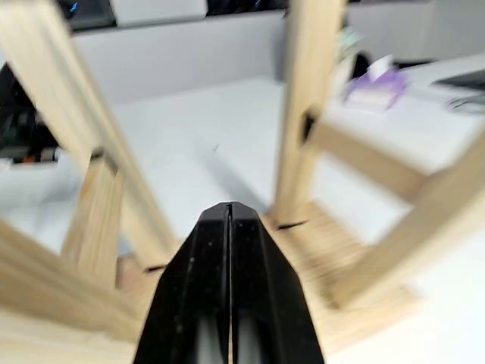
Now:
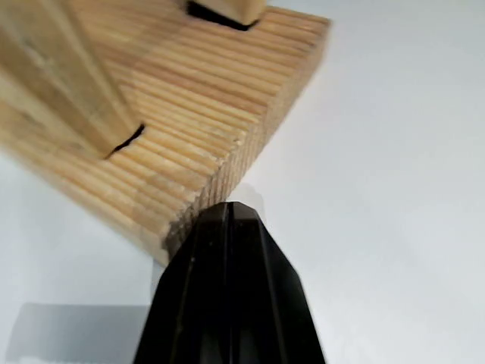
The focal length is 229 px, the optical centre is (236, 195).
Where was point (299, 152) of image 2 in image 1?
out of view
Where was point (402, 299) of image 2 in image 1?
out of view
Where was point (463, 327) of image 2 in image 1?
out of view
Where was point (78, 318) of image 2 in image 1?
out of view
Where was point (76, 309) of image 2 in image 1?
out of view
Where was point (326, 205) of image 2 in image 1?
out of view
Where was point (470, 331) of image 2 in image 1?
out of view
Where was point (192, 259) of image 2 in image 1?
on the gripper
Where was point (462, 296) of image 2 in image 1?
out of view
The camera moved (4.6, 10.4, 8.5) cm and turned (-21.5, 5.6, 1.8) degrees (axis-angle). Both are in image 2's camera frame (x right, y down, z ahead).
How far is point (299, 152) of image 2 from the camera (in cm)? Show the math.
Match in image 1: out of view, so can't triangulate
Estimated depth ≈ 11.9 cm
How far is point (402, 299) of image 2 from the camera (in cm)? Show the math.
Match in image 1: out of view, so can't triangulate
Estimated depth ≈ 8.5 cm
